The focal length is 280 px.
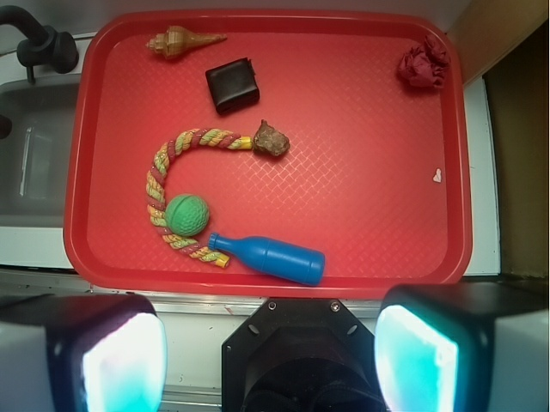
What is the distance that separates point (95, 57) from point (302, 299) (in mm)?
345

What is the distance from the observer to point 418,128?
0.297 meters

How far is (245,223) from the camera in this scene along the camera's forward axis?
291 mm

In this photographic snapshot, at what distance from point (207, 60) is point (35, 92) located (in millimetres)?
217

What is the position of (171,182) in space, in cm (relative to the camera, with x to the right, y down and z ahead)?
(-9.4, -2.9, 29.7)

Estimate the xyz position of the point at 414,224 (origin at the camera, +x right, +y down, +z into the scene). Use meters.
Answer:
(0.158, 0.015, 0.288)

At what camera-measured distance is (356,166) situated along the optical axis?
0.966ft

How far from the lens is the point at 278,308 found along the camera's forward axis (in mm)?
270

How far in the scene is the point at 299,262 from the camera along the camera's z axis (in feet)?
0.847

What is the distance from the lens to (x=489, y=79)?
299mm

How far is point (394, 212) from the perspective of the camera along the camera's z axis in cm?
28.9

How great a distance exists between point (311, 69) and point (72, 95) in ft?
0.914

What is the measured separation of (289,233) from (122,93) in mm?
240

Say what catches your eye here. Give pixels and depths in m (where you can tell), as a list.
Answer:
- black block [232,86]: 0.288 m
- green ball [186,215]: 0.272 m
- blue bottle-shaped toy [273,257]: 0.260 m
- tan shell [176,40]: 0.294 m
- red tray [369,223]: 0.288 m
- coloured rope toy [161,160]

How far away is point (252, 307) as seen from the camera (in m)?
0.288
